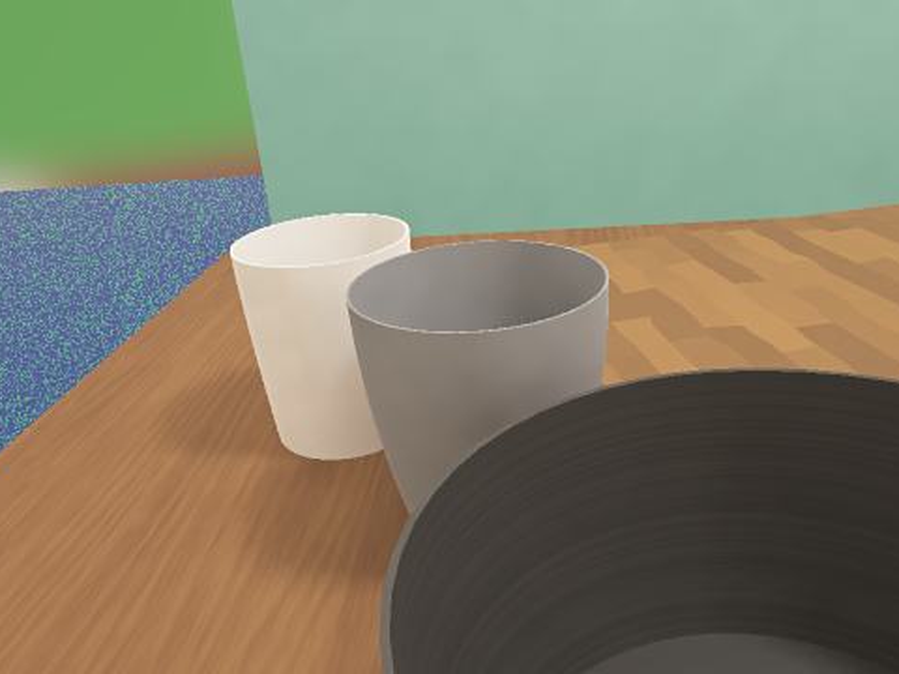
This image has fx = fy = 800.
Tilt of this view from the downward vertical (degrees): 66 deg
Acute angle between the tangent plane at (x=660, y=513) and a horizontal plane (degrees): 83 deg
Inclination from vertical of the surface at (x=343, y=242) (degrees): 2 deg
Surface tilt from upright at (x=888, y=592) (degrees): 14 deg
